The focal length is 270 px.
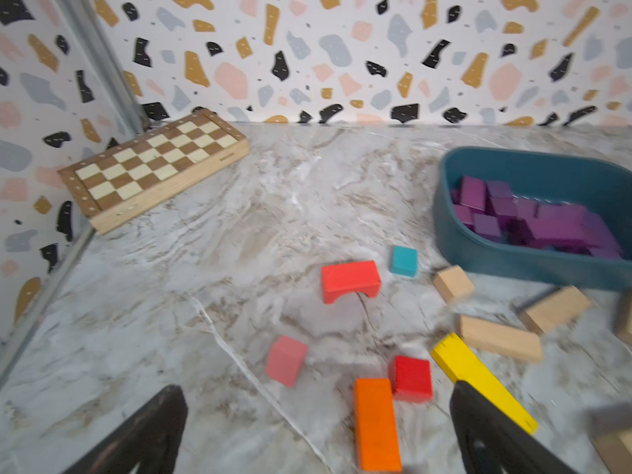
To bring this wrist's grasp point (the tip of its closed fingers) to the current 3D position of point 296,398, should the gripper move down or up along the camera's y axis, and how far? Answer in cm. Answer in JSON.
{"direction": "down", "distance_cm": 8.0}

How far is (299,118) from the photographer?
1.743 ft

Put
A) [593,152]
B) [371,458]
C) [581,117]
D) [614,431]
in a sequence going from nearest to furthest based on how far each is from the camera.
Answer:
[371,458] → [614,431] → [593,152] → [581,117]

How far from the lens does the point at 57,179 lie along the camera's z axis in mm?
376

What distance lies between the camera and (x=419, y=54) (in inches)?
18.19

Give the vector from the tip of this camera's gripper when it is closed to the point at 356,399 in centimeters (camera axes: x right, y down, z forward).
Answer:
(3.2, 6.9, 11.7)

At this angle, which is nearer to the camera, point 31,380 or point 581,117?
point 31,380

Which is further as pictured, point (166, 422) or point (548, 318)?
point (548, 318)

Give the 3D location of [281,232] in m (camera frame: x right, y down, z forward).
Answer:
(-0.044, -0.004, 0.340)

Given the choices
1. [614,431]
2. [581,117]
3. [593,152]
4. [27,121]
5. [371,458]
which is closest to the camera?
[371,458]

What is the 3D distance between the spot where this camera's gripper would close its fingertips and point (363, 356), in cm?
17.5

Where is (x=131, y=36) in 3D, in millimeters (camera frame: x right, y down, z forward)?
(-293, -299, 435)

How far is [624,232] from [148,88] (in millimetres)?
741

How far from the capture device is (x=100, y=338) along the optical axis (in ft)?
0.852

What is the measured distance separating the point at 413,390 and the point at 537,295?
19.5cm

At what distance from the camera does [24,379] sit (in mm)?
237

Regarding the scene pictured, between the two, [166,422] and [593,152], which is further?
[593,152]

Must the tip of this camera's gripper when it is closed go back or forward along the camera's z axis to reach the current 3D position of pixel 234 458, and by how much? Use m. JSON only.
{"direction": "forward", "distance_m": 0.113}

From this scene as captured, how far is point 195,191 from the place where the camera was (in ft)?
1.257

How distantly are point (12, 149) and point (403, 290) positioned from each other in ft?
1.624

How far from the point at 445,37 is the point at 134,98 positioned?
55.5cm

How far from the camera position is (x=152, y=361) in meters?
0.248

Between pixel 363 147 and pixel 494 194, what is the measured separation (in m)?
0.206

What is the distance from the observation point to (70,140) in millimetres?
400

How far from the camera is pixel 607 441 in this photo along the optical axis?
0.203 metres

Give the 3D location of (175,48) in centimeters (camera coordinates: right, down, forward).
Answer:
(-22.9, -28.8, 44.6)

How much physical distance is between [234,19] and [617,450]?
62.6 centimetres
